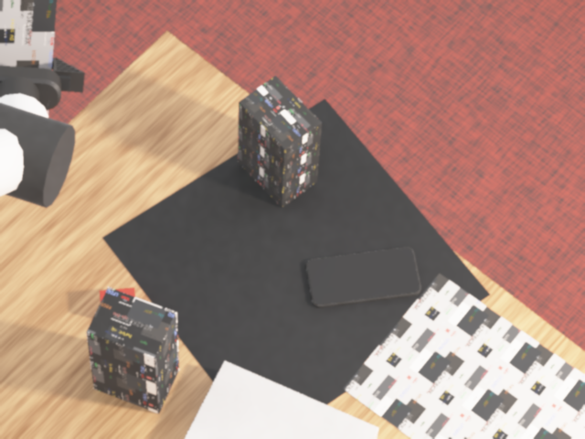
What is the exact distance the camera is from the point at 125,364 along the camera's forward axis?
2.657 metres

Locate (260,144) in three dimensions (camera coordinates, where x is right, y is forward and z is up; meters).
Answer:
(-0.042, 2.817, 0.097)

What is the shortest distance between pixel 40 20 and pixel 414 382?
0.674 metres

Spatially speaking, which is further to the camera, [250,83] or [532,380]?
[250,83]

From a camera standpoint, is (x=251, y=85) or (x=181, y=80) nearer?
(x=181, y=80)

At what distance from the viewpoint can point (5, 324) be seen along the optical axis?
9.225 feet

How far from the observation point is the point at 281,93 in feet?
9.158

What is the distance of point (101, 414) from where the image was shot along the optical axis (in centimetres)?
275.9

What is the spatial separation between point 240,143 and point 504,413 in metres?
0.496

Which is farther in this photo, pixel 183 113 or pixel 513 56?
pixel 513 56

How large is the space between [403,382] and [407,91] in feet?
4.269

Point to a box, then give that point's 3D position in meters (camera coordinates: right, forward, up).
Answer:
[133, 349], at (-0.190, 2.606, -0.156)

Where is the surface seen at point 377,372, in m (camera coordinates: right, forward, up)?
(0.109, 2.794, -0.197)

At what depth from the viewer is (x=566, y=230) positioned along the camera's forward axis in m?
3.887

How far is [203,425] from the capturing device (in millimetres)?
2715

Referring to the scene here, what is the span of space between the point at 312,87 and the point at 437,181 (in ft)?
0.975

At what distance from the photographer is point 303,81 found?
13.166 ft

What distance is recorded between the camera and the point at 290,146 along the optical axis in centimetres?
276.0
